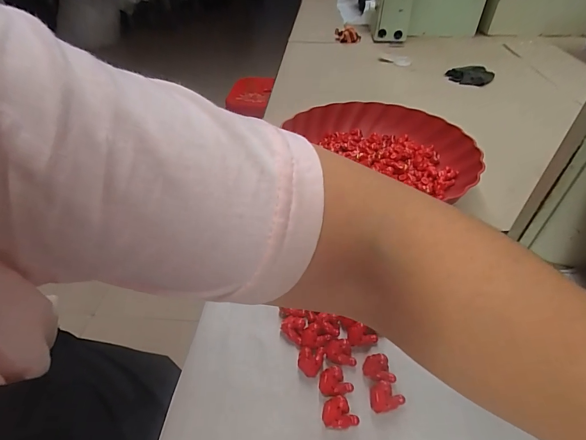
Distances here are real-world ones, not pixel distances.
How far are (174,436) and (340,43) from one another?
977 mm

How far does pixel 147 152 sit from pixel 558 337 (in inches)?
6.40

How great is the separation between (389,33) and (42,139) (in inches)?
38.30

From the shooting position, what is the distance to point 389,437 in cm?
21.9

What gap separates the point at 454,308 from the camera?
0.134 meters

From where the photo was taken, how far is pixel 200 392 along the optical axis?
23.6cm

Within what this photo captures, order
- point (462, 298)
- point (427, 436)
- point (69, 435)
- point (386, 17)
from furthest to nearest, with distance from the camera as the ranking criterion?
point (386, 17) > point (69, 435) > point (427, 436) > point (462, 298)

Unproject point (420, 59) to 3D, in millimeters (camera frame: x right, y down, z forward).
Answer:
(297, -375, 767)

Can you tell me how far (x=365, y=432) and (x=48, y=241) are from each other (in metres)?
0.219

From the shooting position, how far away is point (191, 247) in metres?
0.119

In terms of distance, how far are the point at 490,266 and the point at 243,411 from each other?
190mm

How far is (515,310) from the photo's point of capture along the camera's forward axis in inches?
4.97

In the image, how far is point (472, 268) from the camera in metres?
0.129

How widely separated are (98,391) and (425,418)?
26.3 centimetres

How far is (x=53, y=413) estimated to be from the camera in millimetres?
248

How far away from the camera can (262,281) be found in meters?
0.134

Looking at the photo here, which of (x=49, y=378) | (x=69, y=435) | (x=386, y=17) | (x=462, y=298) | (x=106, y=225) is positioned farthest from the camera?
(x=386, y=17)

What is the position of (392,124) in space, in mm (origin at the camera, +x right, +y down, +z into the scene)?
(150, -143, 492)

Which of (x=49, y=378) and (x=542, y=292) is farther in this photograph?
(x=49, y=378)

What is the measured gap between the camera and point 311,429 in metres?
0.223

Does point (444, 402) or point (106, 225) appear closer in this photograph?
point (106, 225)

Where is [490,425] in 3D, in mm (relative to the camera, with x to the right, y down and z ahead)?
(132, 137, 220)

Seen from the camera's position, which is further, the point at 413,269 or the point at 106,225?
the point at 413,269
